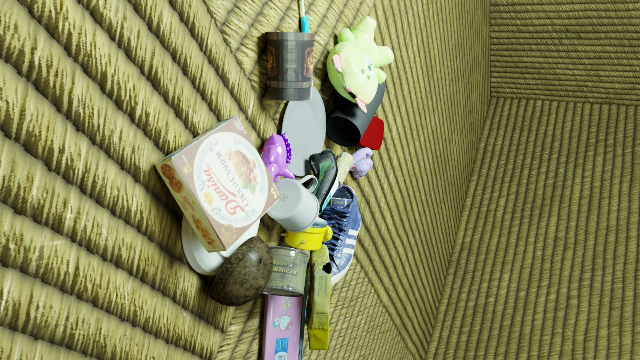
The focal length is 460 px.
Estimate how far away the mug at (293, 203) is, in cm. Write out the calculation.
Edge pixels: (293, 179), (293, 232)
Physical size across the view ≈ 9.8 cm
Size in pixels = 232 - 179 = 53 px
Depth = focal length · physical size / size in pixels = 460 · 9.8 / 53 = 85.1 cm
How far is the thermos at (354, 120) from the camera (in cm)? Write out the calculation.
Edge pixels: (382, 83), (348, 147)
Physical size across the view ≈ 16.4 cm
Size in pixels = √((382 - 348)² + (147 - 83)²) = 72 px
Depth = focal length · physical size / size in pixels = 460 · 16.4 / 72 = 104.8 cm
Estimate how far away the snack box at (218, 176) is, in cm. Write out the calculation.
Edge pixels: (195, 138), (249, 228)
Physical size across the view ≈ 14.8 cm
Size in pixels = √((249 - 195)² + (228 - 138)²) = 105 px
Depth = focal length · physical size / size in pixels = 460 · 14.8 / 105 = 64.8 cm
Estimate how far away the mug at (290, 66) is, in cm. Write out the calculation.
Edge pixels: (290, 32), (290, 101)
Physical size across the view ≈ 11.8 cm
Size in pixels = 101 - 32 = 69 px
Depth = focal length · physical size / size in pixels = 460 · 11.8 / 69 = 78.7 cm
